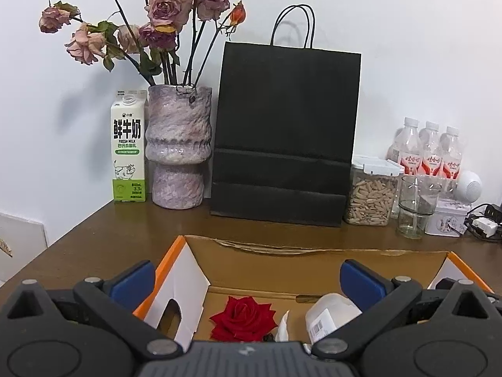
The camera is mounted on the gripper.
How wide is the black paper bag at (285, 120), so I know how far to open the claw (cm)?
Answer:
The span of the black paper bag at (285, 120) from edge to edge is 25.0 centimetres.
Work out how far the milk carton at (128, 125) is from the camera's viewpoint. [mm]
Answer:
The camera sees the milk carton at (128, 125) at a depth of 541 millimetres.
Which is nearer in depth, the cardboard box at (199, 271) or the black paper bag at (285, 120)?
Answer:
In the depth comparison of the cardboard box at (199, 271) and the black paper bag at (285, 120), the closer one is the cardboard box.
